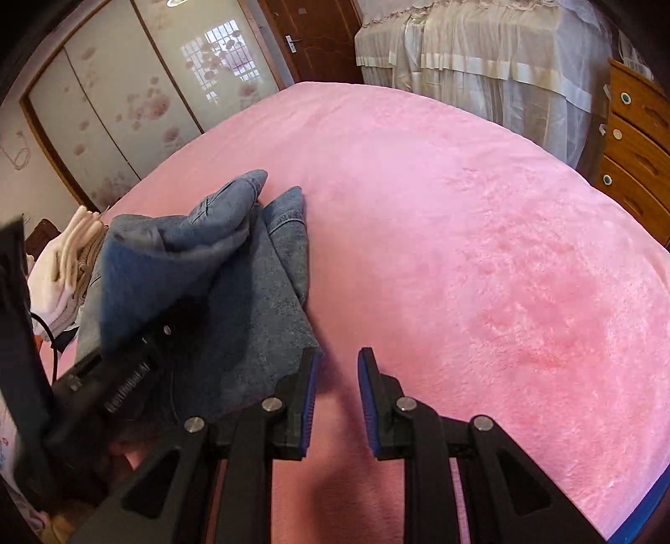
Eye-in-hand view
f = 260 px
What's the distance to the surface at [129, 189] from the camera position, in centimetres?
156.6 centimetres
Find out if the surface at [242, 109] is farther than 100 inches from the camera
no
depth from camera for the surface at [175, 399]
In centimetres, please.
14.4 centimetres
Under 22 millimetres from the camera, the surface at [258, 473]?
no
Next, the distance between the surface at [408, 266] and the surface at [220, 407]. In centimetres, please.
16.0 centimetres
